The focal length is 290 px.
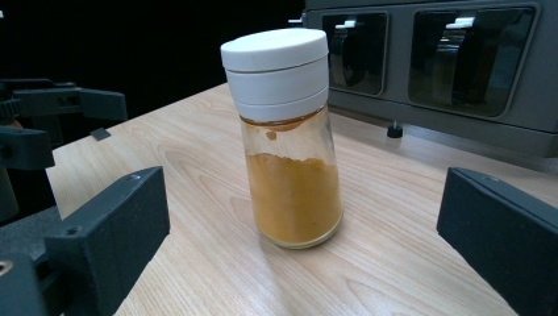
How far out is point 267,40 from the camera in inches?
5.61

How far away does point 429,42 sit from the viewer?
9.02 inches

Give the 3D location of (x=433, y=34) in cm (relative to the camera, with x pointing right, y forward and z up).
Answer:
(12.2, 22.4, 9.7)

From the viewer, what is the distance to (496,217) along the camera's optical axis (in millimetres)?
73

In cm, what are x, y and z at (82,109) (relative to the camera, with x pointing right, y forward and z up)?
(-17.4, 25.2, 4.3)

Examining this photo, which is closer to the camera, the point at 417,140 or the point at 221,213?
the point at 221,213

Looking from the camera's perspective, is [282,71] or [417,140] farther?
[417,140]

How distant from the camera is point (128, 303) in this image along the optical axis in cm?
17.5

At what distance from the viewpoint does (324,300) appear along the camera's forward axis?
0.521 feet

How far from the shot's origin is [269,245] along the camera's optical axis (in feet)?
0.66

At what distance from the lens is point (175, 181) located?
296mm

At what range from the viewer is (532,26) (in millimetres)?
180

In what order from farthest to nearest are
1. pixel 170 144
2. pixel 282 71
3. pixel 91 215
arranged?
pixel 170 144 → pixel 282 71 → pixel 91 215

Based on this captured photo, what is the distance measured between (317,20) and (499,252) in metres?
0.29

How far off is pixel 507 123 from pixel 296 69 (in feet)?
0.59

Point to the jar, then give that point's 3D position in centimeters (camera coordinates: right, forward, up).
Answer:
(286, 134), at (0.4, 15.2, 1.2)

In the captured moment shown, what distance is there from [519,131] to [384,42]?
127 mm

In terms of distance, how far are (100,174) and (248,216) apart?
213 mm
